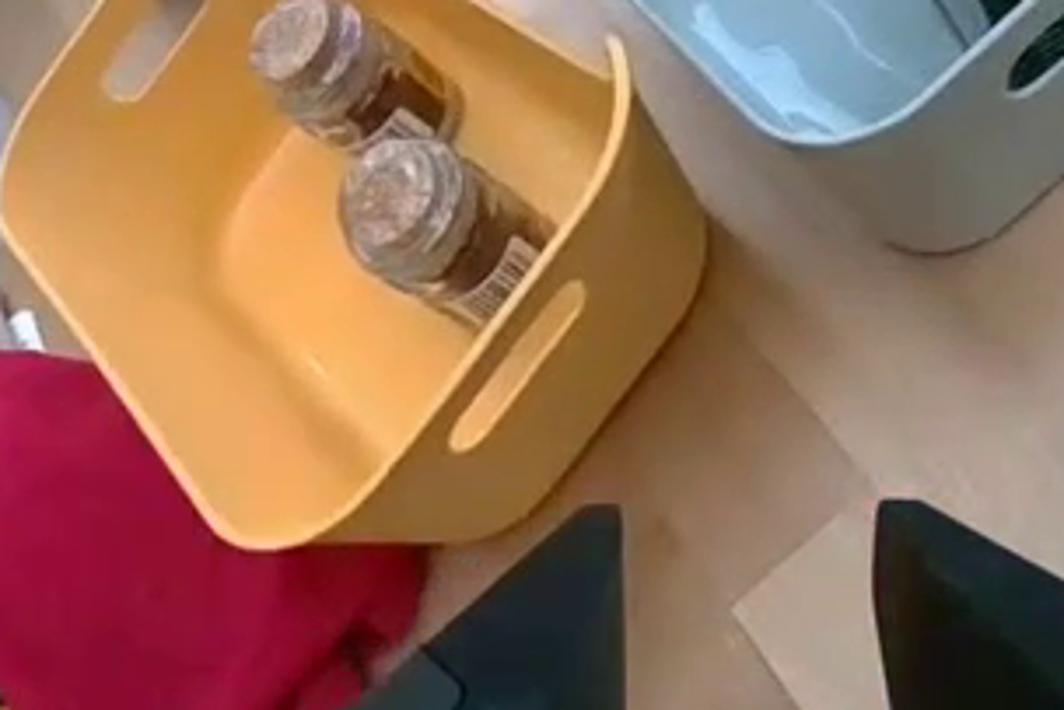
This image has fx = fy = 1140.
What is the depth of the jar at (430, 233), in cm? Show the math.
Actual size ≈ 3.7 cm
Endpoints: (396, 285), (474, 168)
Size in pixels = sqrt((474 - 396)^2 + (285 - 168)^2) = 141 px
Distance from the camera = focal length * actual size / size in pixels = 1140 * 3.7 / 141 = 29.9 cm
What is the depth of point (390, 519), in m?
0.261
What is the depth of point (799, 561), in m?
0.277
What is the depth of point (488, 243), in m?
0.307
